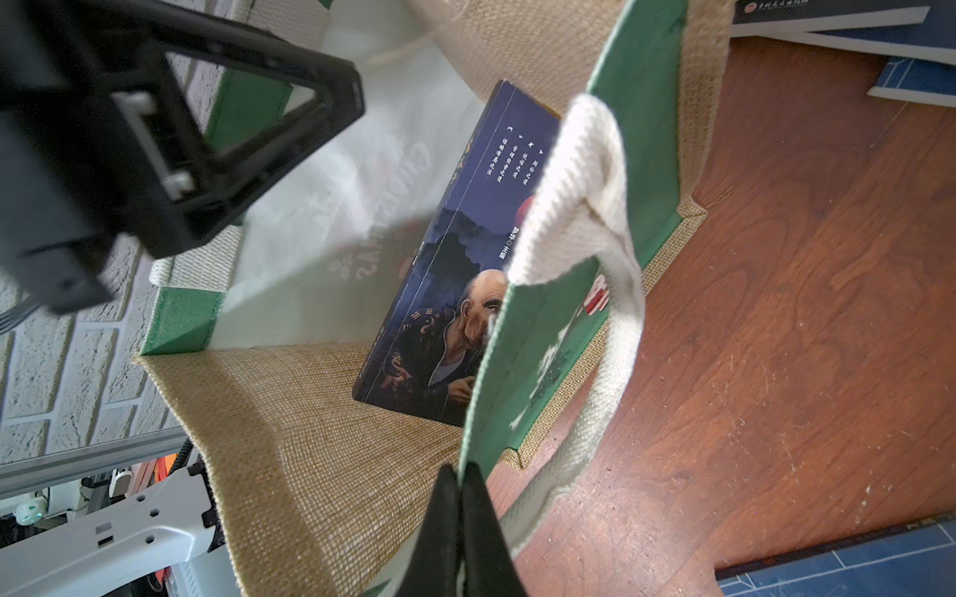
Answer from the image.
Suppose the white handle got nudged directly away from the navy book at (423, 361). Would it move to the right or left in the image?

Right.

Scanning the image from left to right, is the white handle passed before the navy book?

No.

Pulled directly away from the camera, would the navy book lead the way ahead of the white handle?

Yes.

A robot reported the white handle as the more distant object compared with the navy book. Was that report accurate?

No.

